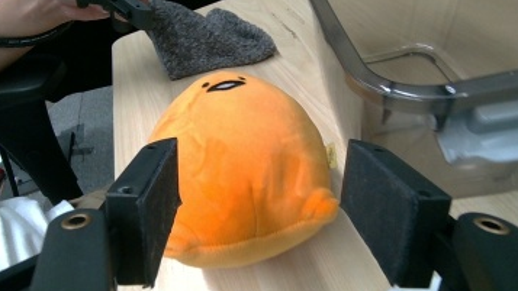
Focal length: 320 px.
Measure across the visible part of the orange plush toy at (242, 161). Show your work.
Real size ≈ 12.6 cm
Edge pixels: (232, 73), (255, 261)
Size in pixels = √((255 − 232)² + (261 − 73)²) = 189 px
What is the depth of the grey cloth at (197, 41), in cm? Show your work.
Real size ≈ 15.8 cm
Edge pixels: (151, 37), (275, 48)
Size in pixels = √((275 − 151)² + (48 − 37)²) = 124 px
Distance = focal length × real size / size in pixels = 320 × 15.8 / 124 = 40.8 cm
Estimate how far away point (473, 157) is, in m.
0.13
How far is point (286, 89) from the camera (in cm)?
36.0
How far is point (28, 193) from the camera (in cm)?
130.8
